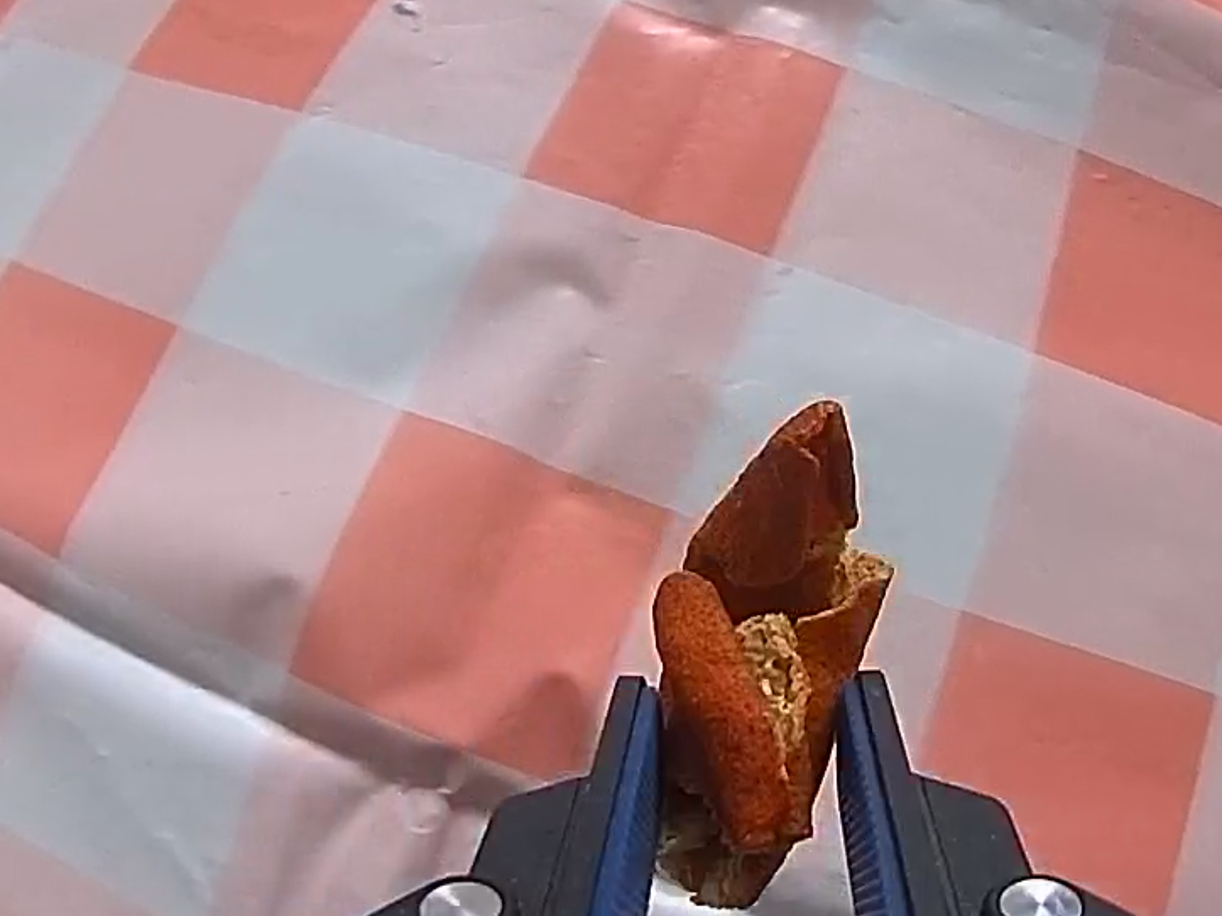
In reality, the dried orange peel @ 766,616 is 2.3 cm wide.
At full length, the dried orange peel @ 766,616 measures close to 5.8 cm.
